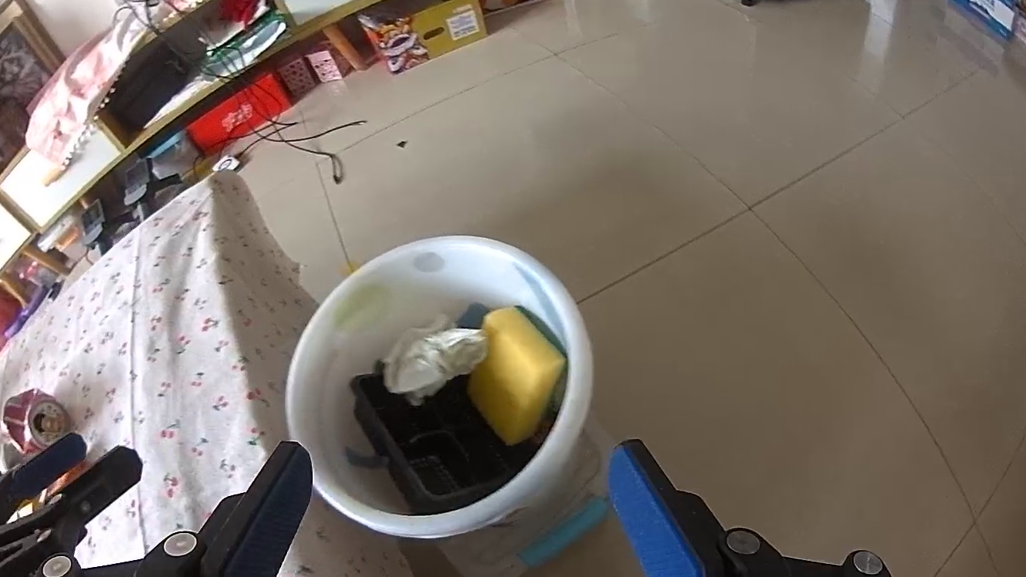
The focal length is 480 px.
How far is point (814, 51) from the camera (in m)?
0.781
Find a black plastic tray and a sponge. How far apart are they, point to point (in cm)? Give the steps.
Black plastic tray: pixel (448, 460), depth ~ 32.1 cm
Sponge: pixel (516, 377), depth ~ 31.4 cm
Difference in the image plane ~ 7.5 cm
Depth difference = 32.1 - 31.4 = 0.7 cm
Total distance = sqrt(difference in the image plane**2 + depth difference**2) = sqrt(7.5**2 + 0.7**2) = 7.5 cm
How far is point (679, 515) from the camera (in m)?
0.079
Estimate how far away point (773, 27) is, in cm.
85.9
